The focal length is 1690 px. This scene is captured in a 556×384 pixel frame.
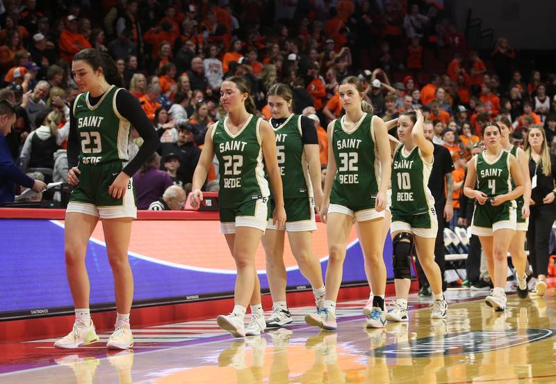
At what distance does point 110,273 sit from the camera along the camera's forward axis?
15930 millimetres

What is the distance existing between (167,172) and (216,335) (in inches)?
277

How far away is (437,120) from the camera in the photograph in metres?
34.5

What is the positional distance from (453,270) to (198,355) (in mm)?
16813

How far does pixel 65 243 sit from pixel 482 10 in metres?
44.2

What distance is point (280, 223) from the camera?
13789mm

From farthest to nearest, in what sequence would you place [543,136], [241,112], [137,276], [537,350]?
[543,136], [137,276], [241,112], [537,350]

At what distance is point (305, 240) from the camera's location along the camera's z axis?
50.9 ft

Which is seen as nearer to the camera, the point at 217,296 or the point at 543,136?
the point at 217,296

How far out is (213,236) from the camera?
18.9 metres

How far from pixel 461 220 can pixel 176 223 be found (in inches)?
321

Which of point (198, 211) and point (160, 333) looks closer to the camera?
point (160, 333)

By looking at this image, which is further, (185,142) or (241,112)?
(185,142)

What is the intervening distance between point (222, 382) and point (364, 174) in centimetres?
594

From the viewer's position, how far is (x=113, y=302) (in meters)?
15.8

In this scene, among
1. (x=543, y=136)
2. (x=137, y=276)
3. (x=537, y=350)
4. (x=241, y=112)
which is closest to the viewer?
(x=537, y=350)

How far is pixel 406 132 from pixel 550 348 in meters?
5.68

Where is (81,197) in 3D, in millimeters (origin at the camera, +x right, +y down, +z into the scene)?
(-1435, 38, 12359)

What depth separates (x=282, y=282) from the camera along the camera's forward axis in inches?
621

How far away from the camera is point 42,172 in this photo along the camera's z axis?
22.3m

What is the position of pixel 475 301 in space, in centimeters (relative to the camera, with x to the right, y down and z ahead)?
(244, 135, 2091)

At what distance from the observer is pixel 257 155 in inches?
535

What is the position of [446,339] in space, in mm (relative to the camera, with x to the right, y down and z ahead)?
(1269, 1112, 12727)
